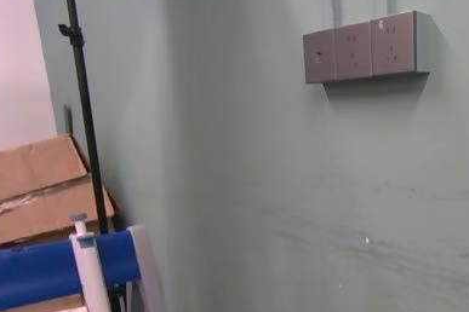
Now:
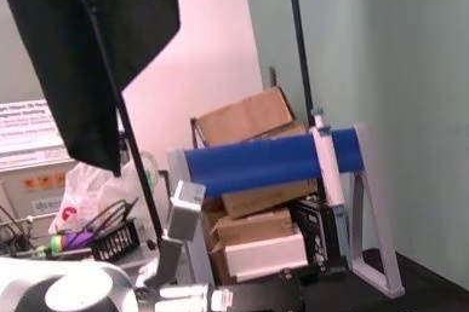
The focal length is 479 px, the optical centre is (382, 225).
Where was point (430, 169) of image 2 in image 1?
[240, 246]
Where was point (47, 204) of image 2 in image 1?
out of view
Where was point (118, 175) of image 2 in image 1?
out of view
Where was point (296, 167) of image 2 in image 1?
[50, 282]
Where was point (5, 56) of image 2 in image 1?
out of view
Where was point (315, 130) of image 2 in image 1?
[75, 239]
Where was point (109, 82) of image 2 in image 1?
out of view
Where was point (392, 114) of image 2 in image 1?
[200, 182]
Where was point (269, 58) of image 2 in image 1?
[64, 96]
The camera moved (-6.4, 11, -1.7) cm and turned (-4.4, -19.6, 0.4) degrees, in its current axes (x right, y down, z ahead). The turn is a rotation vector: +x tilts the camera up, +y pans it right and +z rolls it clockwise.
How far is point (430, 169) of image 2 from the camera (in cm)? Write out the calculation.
Same point in image 1: (240, 246)
Lens distortion: small
Without the rotation = (240, 246) rotated by (4.4, 19.6, -0.4) degrees = (408, 209)
Shift in y = 209 − 169 = 40 px
Pixels from centre = 209 − 225 = -16 px
Depth = (focal length × move down − pixels from centre × move ahead) ÷ shift = (479 × 11 − (-16) × (-1.7)) ÷ 40 = (5269 − 27.2) ÷ 40 = 5241.8 ÷ 40 = 131.0 cm
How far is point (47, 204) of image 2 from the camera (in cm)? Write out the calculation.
Same point in image 1: out of view, so can't triangulate
Depth by eye ≈ 167.0 cm
